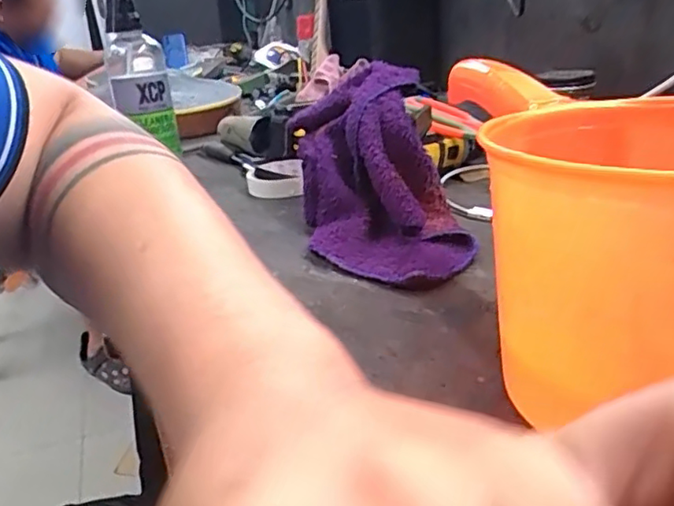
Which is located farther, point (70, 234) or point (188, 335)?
point (70, 234)

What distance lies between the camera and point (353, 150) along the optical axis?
510mm

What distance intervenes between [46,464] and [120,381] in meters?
0.281

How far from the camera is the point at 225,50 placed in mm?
2155

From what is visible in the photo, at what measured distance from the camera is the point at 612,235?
0.700 ft

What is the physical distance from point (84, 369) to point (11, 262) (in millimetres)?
1543

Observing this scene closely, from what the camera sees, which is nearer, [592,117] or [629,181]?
[629,181]

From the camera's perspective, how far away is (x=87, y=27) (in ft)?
7.042

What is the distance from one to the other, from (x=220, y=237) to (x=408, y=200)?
258mm

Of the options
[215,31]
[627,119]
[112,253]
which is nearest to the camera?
[112,253]

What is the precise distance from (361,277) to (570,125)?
0.182 meters

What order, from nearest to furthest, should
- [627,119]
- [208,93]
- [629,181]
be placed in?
[629,181] < [627,119] < [208,93]

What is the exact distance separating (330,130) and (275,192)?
0.142m

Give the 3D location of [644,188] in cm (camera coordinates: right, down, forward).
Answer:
(9.5, -2.0, 18.8)

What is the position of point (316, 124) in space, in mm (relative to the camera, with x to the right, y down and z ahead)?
(-19, -120, 570)

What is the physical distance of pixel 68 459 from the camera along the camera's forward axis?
64.09 inches

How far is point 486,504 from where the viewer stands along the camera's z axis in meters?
0.099

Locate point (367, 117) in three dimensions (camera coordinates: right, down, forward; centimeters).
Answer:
(2.5, -11.1, 50.0)

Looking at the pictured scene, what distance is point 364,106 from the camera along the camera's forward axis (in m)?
0.503

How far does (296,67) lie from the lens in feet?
4.365

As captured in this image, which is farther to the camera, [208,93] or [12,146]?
[208,93]

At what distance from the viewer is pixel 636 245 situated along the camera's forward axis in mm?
210

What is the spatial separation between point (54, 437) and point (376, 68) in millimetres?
1540
